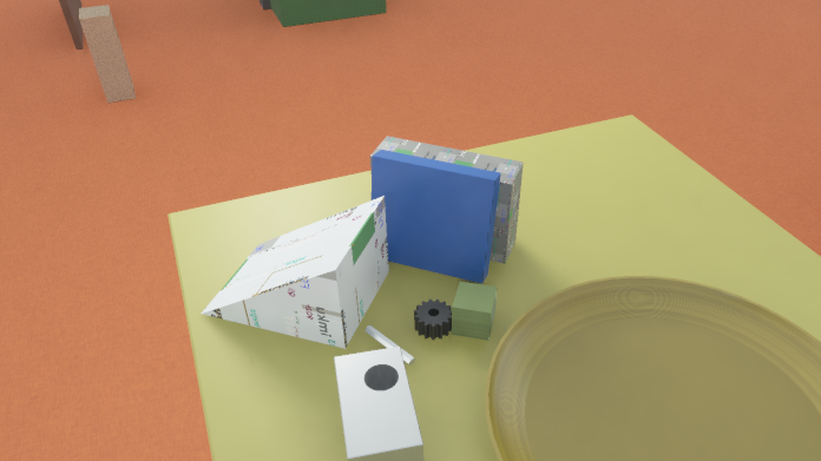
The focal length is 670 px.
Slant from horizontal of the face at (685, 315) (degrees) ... 29 degrees
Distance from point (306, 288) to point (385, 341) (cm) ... 7.5 cm
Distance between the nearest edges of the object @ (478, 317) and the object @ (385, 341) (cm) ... 4.0 cm
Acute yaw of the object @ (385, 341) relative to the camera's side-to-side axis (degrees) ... 45 degrees
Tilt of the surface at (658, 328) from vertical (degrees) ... 90 degrees
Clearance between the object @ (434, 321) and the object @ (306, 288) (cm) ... 4.3 cm
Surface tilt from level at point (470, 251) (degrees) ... 78 degrees
